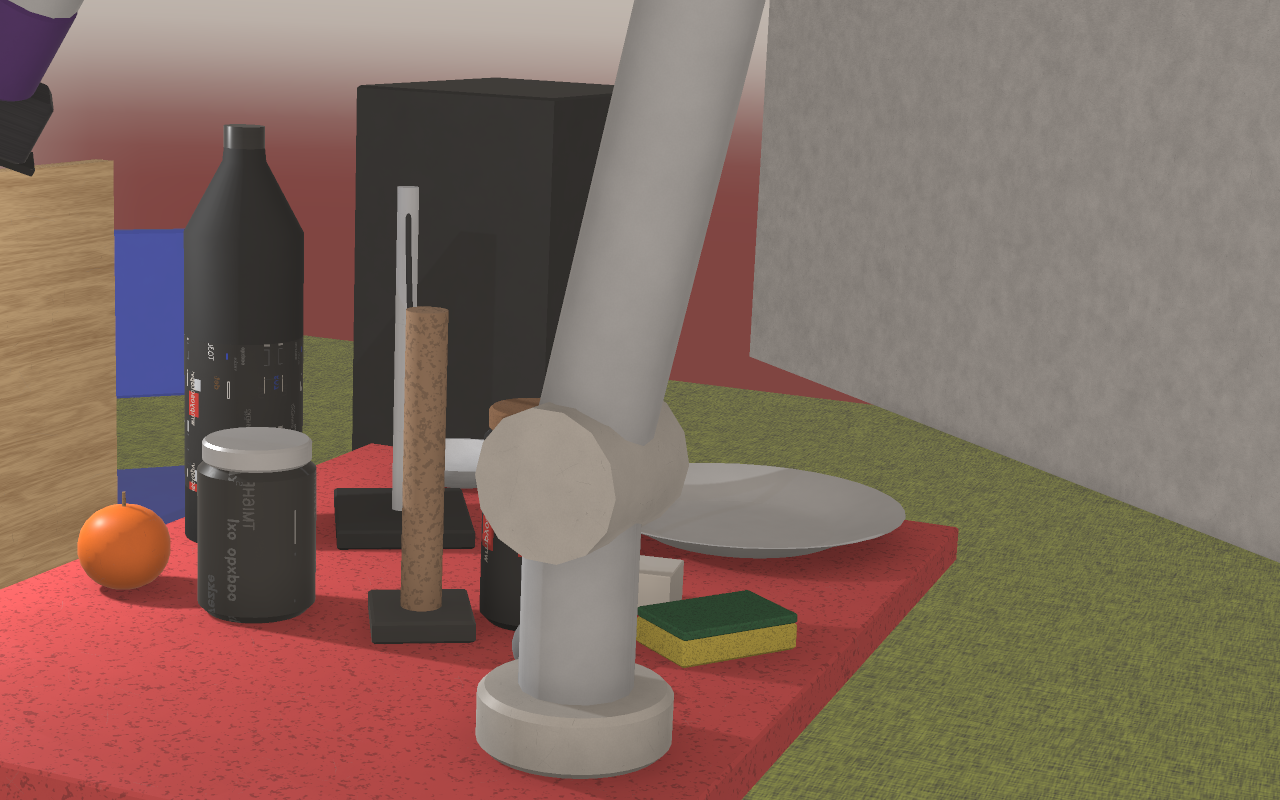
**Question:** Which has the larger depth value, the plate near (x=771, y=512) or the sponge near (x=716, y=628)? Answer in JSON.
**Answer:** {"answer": "plate"}

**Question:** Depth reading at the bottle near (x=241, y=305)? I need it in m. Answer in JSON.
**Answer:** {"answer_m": 1.41}

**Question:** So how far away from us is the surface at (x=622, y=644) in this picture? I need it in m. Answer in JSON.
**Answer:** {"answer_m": 1.07}

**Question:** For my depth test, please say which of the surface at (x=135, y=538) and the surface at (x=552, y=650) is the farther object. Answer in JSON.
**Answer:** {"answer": "surface at (x=135, y=538)"}

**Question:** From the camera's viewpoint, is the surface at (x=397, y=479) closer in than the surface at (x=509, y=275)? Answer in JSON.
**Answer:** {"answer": true}

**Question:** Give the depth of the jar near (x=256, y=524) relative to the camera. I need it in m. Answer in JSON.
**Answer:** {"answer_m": 1.26}

